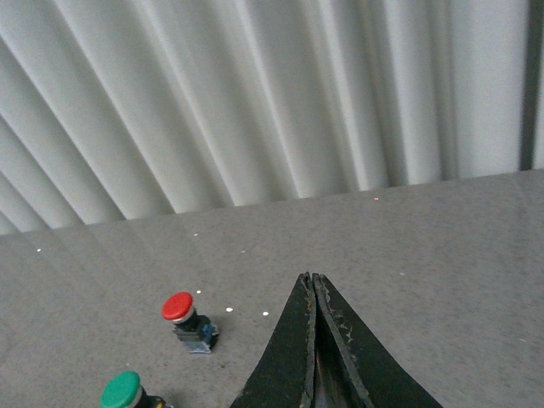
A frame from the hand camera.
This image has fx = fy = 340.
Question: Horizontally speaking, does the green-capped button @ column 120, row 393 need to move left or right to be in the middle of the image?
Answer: right

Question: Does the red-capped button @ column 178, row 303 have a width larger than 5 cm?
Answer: no

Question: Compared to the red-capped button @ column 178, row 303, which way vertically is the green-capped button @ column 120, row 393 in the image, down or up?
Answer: down

